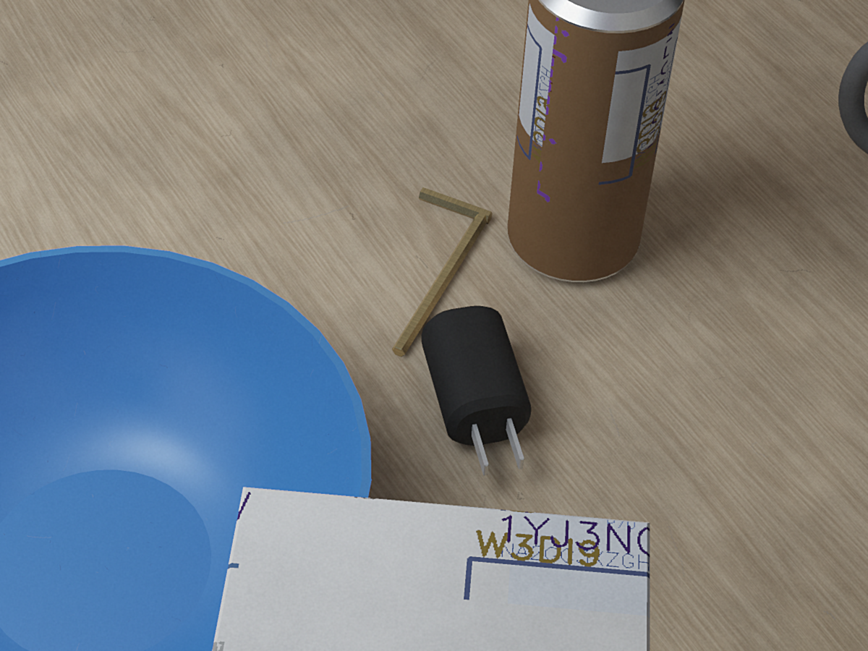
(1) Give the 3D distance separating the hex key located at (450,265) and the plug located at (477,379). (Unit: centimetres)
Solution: ~7.7 cm
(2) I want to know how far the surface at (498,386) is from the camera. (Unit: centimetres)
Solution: ~58.7 cm
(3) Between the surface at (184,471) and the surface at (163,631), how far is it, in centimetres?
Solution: ~6.2 cm
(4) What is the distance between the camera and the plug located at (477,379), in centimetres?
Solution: ~58.8 cm
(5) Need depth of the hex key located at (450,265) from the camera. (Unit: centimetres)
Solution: ~65.2 cm
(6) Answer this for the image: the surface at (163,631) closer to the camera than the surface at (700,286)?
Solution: yep
